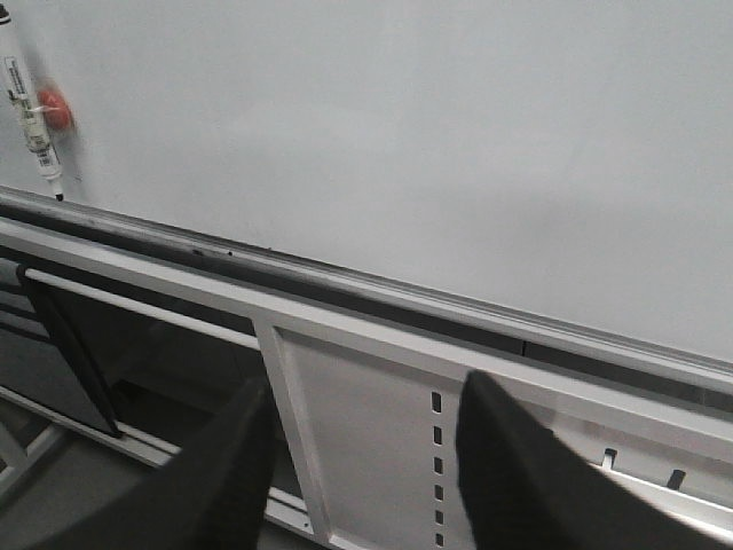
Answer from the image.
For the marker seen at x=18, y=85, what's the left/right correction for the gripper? left: 9.0 in
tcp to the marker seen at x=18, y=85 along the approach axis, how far roughly 11.6 in
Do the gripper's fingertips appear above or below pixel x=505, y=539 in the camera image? above
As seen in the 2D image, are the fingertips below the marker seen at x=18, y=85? yes
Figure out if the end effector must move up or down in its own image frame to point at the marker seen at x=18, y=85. up
